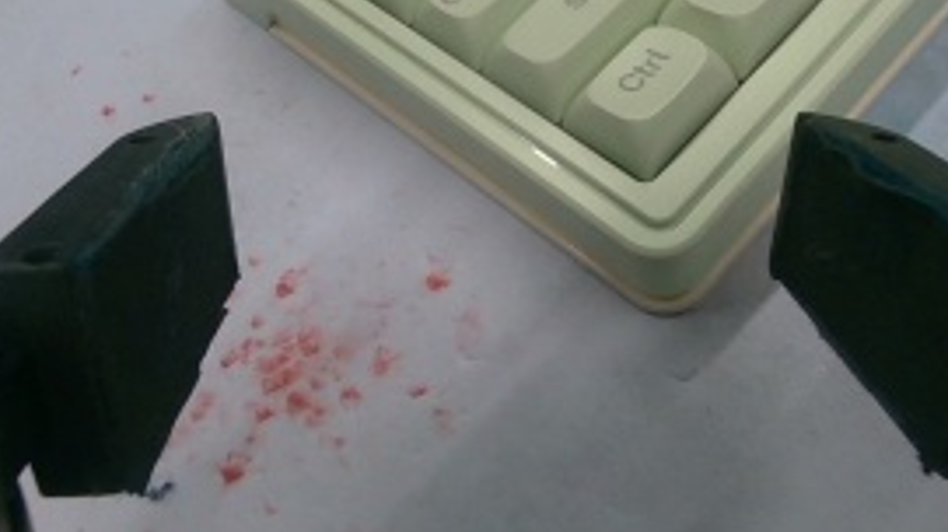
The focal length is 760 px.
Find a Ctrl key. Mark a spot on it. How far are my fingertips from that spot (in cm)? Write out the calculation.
Where the fingertips would meet: pixel (499, 178), depth ≈ 10.8 cm
Ctrl key: pixel (641, 89), depth ≈ 11.5 cm
Forward = object depth − fingertip depth = 11.5 − 10.8 = 0.7 cm
Right of the fingertips ≈ 2.2 cm
Down from the fingertips ≈ -1.4 cm
Distance = √(forward² + right² + down²) = √(0.7² + 2.2² + (-1.4)²) = 2.7 cm
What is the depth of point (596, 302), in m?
0.132
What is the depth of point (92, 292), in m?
0.070
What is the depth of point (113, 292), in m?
0.074
